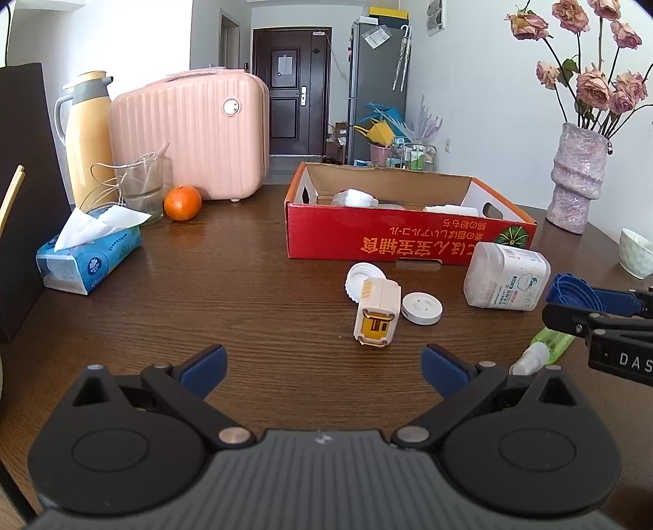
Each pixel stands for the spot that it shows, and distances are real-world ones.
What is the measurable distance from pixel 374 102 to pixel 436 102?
960 mm

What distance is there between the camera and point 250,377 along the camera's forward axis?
0.705 feet

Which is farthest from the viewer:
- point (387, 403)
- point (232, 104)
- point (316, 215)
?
point (232, 104)

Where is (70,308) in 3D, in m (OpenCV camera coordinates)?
(-0.290, 0.042, 0.258)

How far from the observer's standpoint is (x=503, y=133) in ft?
3.580

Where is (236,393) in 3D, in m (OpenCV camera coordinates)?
(-0.063, 0.087, 0.201)

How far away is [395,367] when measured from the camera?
22.8 cm

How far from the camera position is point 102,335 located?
232 mm

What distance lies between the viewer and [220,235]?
0.417 metres

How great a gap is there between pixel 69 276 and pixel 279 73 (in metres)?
4.629

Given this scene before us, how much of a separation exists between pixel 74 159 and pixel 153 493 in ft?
2.263

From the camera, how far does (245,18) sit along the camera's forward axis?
120.23 inches

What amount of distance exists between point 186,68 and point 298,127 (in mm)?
2469

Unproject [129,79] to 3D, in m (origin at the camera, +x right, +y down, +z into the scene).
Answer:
(-1.797, -1.775, 1.966)

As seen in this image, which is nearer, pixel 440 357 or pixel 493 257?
pixel 440 357

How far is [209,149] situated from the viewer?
1.520 feet

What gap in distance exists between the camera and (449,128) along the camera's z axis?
1685 millimetres

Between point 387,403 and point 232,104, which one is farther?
point 232,104

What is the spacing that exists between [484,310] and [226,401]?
0.854 ft

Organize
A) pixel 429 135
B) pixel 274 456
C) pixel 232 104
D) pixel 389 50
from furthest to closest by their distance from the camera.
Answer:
pixel 389 50, pixel 429 135, pixel 232 104, pixel 274 456

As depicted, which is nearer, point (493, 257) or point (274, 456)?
point (274, 456)

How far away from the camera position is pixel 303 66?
3.763 meters

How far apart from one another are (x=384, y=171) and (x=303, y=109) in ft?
14.093
